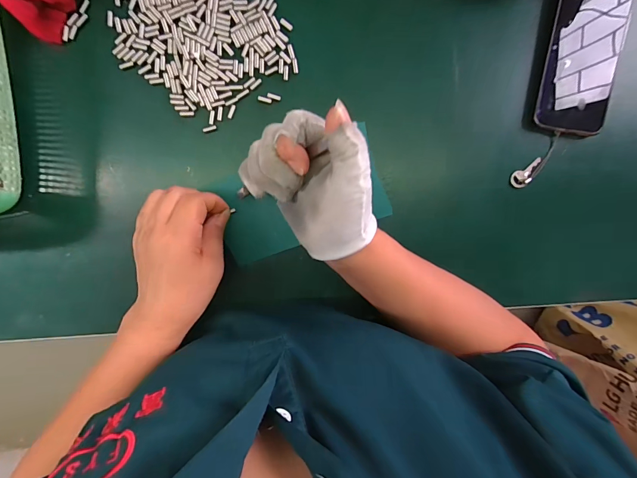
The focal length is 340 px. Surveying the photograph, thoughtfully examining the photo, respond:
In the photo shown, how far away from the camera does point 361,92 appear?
0.359 m

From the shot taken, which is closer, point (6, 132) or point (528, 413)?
point (528, 413)

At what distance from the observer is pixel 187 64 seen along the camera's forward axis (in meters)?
0.327

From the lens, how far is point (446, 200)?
15.37 inches

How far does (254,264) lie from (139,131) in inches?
6.89

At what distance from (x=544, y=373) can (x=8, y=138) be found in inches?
19.51

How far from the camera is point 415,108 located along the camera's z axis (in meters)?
0.366

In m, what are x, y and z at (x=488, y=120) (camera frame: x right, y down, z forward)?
(0.177, -0.123, 0.353)

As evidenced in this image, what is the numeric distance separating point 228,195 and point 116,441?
225 millimetres

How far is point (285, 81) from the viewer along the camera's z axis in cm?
33.6

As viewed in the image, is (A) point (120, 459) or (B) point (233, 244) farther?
(B) point (233, 244)

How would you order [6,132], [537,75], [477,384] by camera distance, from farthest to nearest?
[537,75]
[6,132]
[477,384]

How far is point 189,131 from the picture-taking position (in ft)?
1.103

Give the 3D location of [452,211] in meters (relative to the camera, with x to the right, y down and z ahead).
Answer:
(0.155, -0.031, 0.392)

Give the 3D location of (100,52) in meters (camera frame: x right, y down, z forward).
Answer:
(-0.208, -0.178, 0.324)

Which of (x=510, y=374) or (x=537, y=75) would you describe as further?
(x=537, y=75)

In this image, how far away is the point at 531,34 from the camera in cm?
34.0

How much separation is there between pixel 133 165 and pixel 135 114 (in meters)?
0.049

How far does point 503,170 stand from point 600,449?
254 mm

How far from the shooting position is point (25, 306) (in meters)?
0.348

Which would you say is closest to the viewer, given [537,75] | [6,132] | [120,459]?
[120,459]

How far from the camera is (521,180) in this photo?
358mm
